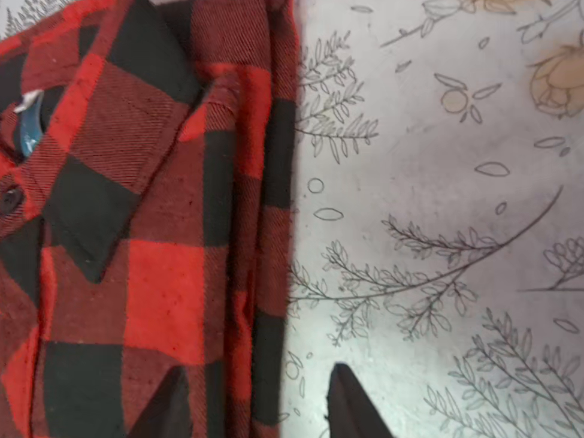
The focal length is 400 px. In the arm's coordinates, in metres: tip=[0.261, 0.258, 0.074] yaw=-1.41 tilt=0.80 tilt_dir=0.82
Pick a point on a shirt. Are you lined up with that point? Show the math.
Shirt: at (103, 252)
Where the gripper would land if it went straight down: (346, 329)
Error right in the picture: about -0.085 m
Error up in the picture: about 0.025 m
Picture right, in the arm's axes = (cos(yaw), sin(yaw)) = (cos(-1.41), sin(-1.41)) = (0.160, -0.987)
Picture up, in the arm's axes = (-sin(yaw), cos(yaw)) = (0.987, 0.160)
Move = error right * picture right + error up * picture up = -0.085 * (0.160, -0.987) + 0.025 * (0.987, 0.160) = (0.011, 0.088) m
New position = tip + move = (0.261, 0.258) + (0.011, 0.088) = (0.272, 0.346) m
Distance to move = sqrt(0.011^2 + 0.088^2) = 0.089 m
Lined up (within 0.02 m)? 0.089 >= 0.02, so no
